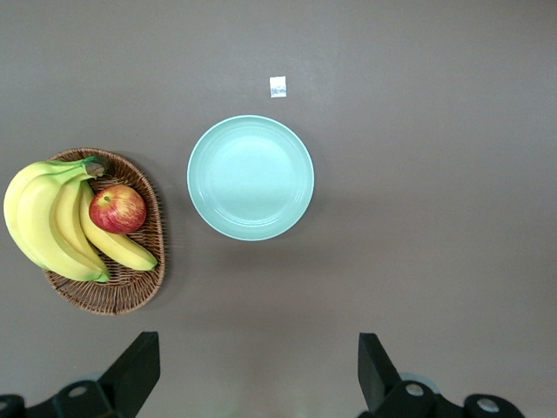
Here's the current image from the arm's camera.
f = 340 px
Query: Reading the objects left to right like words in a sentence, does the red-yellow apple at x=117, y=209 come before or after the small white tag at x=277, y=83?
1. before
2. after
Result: 1. before
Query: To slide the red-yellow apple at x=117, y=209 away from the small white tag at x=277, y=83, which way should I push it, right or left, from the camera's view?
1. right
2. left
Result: 2. left
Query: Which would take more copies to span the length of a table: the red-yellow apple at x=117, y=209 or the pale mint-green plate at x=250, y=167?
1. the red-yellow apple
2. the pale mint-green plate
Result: 1. the red-yellow apple
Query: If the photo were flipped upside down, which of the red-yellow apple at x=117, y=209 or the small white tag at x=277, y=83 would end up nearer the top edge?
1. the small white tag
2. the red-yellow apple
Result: 2. the red-yellow apple
